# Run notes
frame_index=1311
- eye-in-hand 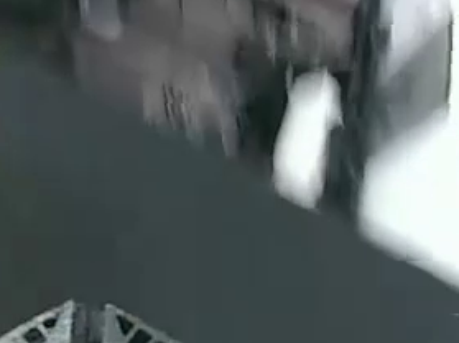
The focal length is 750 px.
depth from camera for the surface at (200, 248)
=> 17.6 inches.
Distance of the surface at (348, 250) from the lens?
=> 19.6 inches.
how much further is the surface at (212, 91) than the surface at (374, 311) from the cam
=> 41.2 inches.
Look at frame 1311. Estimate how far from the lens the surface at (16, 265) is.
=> 15.3 inches.
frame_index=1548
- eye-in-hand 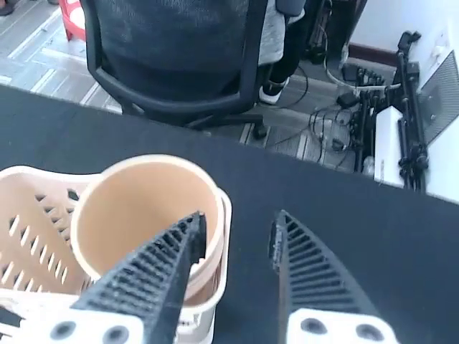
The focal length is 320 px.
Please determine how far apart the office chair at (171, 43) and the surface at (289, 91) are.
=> 34.5 inches.
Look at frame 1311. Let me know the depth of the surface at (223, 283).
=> 17.4 inches.
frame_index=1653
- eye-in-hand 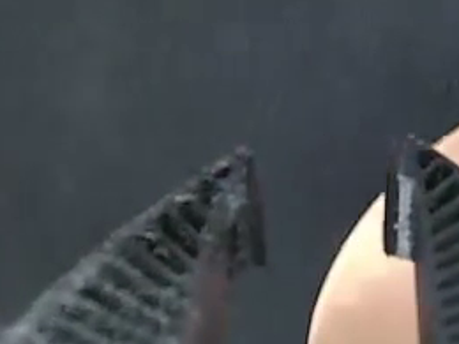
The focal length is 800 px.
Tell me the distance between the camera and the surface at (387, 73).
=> 7.9 inches.
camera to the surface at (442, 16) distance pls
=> 7.9 inches.
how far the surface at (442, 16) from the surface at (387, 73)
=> 0.8 inches.
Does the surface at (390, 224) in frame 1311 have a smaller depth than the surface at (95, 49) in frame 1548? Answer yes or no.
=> No.
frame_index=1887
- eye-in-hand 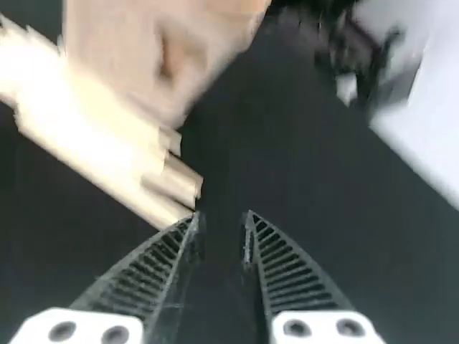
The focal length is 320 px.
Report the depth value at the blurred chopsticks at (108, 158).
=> 12.9 inches.
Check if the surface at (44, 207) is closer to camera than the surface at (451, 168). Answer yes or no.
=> Yes.
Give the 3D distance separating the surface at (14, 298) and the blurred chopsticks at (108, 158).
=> 5.7 inches.
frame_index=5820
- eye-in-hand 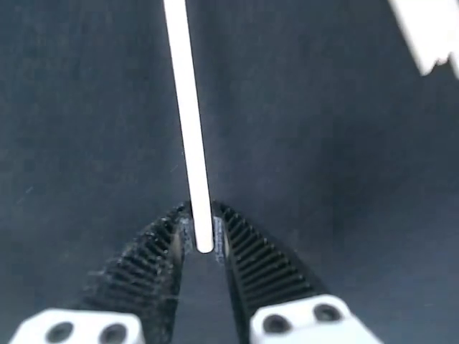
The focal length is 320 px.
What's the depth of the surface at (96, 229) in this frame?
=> 6.6 inches.
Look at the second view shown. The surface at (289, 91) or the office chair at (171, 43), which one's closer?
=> The office chair at (171, 43).
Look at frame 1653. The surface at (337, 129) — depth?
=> 7.9 inches.
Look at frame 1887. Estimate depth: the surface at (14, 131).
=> 11.9 inches.
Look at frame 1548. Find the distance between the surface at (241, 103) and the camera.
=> 33.5 inches.
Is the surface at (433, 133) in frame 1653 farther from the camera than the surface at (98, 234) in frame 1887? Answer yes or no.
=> No.
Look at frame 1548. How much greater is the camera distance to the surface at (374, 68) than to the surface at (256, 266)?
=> 49.2 inches.
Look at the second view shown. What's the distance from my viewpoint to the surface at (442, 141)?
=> 40.5 inches.
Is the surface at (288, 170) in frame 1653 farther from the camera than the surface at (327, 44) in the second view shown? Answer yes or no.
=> No.
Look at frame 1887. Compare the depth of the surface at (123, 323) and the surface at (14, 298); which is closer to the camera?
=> The surface at (123, 323).
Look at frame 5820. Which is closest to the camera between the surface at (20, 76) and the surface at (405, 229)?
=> The surface at (20, 76).
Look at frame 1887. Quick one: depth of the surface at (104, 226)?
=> 12.4 inches.
